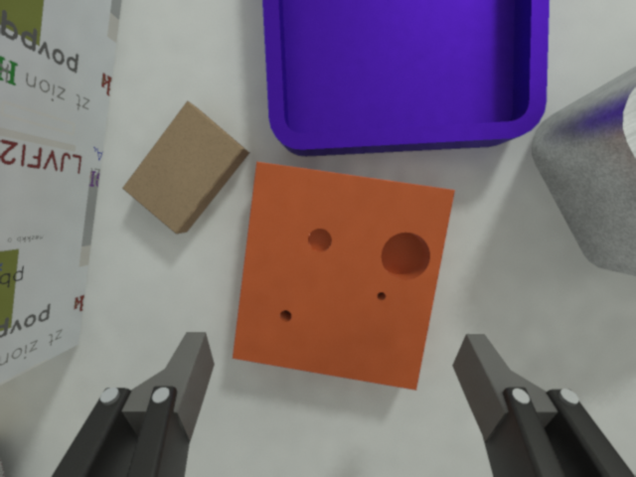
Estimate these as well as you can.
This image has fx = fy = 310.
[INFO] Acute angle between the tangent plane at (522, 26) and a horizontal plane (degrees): 90
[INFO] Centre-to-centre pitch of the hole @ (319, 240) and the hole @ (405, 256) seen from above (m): 0.045
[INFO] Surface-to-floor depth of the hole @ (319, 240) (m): 0.006
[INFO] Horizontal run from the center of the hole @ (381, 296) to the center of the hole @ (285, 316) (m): 0.052
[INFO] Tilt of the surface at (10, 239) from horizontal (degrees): 90
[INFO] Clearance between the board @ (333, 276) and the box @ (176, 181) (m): 0.011
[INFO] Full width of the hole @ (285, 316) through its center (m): 0.007
